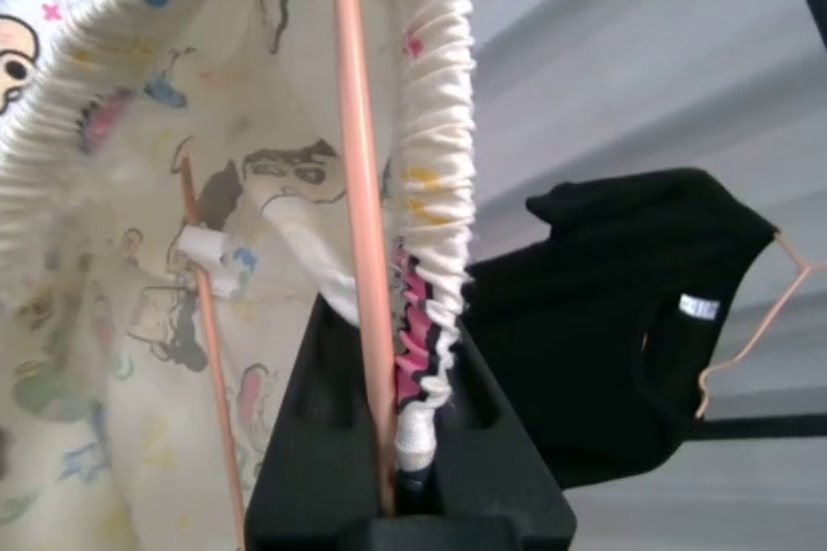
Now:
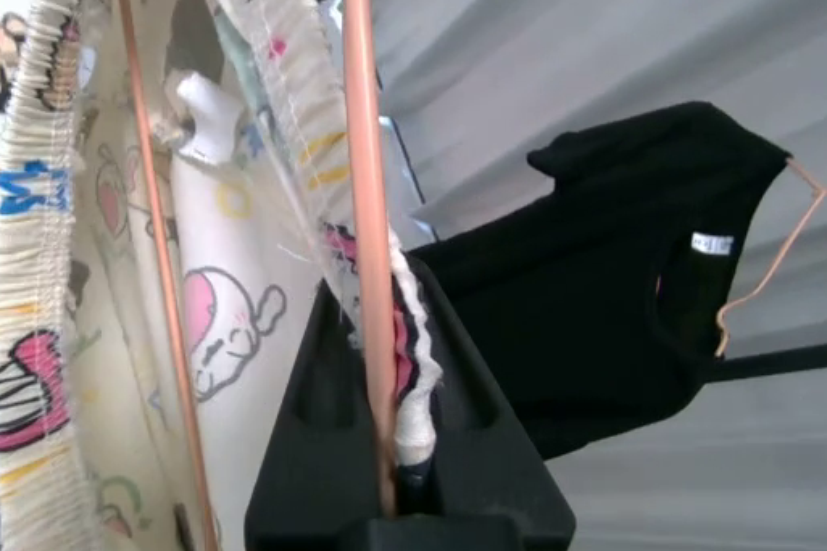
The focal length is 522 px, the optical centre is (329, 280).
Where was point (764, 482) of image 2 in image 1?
[732, 543]
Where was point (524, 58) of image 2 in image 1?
[531, 105]
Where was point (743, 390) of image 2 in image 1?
[718, 450]
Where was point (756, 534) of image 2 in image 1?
out of view
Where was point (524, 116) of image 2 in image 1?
[526, 161]
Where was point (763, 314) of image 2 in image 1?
[742, 377]
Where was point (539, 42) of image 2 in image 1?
[546, 91]
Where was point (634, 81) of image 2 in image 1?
[634, 138]
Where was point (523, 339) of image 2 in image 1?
[508, 381]
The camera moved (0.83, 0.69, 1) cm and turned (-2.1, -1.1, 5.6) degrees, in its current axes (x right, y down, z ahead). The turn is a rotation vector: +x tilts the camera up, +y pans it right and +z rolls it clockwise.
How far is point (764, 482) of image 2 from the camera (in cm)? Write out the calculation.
In image 1: (732, 543)
Lens distortion: too large to triangulate
Estimated depth ≈ 111.3 cm
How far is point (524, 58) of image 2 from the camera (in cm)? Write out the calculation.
In image 1: (531, 105)
Lens distortion: small
Corrected for the turn = (531, 105) rotated by (2.1, 1.1, -5.6) degrees = (526, 62)
Disparity in y = 62 - 58 = 4 px, too small to triangulate
Estimated depth ≈ 135.5 cm
